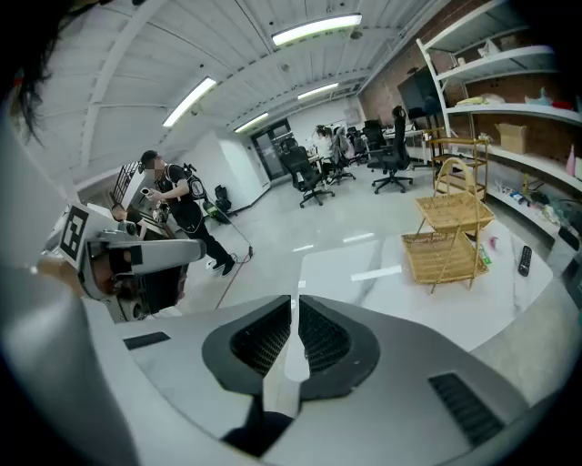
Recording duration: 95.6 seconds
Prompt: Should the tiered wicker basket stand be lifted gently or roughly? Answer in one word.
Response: Gently

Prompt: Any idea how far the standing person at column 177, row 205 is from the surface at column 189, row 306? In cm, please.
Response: 114 centimetres.

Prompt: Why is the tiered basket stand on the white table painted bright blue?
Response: It isn't blue; it's a tan, straw-like colour.

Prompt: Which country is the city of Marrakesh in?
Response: Marrakesh is in Morocco.

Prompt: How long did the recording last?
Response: 95.6 seconds

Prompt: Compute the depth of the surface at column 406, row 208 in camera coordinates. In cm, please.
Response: 130 centimetres.

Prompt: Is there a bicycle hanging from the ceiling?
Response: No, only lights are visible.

